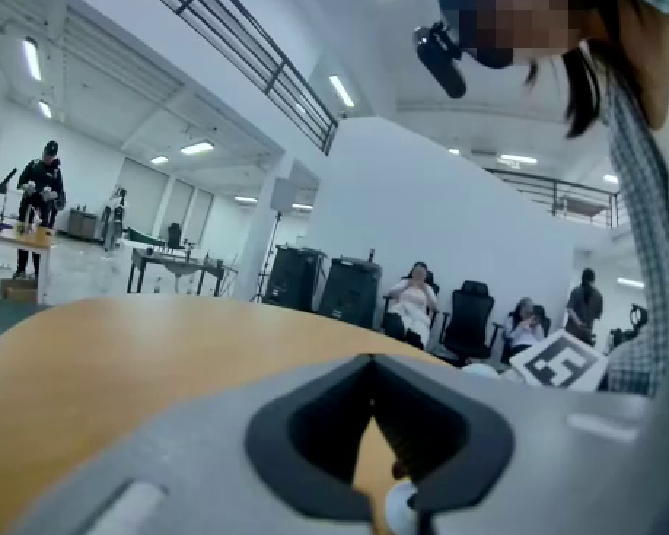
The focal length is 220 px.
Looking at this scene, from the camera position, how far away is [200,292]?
2.54 meters

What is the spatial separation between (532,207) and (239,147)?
437.8cm

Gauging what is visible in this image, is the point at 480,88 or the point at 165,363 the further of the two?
the point at 480,88

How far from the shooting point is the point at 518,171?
483.5 centimetres

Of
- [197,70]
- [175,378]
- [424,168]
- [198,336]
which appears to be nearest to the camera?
[175,378]

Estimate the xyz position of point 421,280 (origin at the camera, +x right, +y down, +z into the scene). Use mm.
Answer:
(932, 151, 2236)

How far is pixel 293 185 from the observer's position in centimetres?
235.6

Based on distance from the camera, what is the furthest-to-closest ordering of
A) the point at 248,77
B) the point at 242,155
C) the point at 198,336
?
the point at 242,155 → the point at 248,77 → the point at 198,336

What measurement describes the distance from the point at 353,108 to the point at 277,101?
9.649 feet

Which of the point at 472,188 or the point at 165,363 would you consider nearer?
the point at 165,363

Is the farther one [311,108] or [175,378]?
[311,108]

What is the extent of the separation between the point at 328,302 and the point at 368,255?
3.001ft

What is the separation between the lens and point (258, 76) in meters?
2.09

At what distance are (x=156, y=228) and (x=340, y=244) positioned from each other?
14.585 feet

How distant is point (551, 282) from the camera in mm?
1817

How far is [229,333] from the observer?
519 millimetres

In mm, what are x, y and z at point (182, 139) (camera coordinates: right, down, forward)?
(-2656, -2122, 3037)

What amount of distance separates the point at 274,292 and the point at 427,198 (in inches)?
88.12

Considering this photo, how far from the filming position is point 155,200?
13.890 feet

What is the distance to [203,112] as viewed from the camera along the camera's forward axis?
2.36m

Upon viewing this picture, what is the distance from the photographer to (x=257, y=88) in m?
2.00

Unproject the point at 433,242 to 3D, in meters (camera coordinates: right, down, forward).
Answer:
(1.208, -0.294, 2.496)

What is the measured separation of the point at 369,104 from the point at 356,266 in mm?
3998
